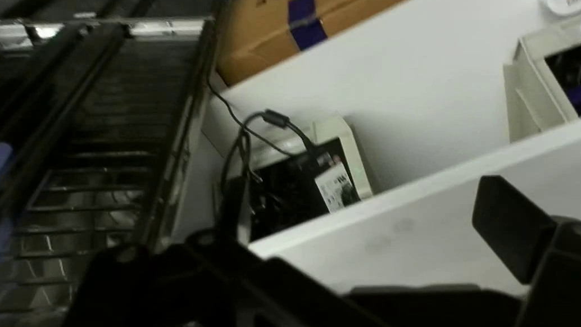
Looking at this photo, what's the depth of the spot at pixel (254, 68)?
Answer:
Somewhere near 70.9 cm.
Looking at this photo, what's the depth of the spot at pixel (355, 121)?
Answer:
Somewhere near 65.7 cm.
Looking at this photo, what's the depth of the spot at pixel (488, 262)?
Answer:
Somewhere near 34.7 cm.
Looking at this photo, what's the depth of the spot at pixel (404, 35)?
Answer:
Somewhere near 57.8 cm.
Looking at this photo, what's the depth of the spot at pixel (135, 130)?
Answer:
Somewhere near 52.2 cm.
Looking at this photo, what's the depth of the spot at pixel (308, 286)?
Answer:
Somewhere near 8.4 cm.
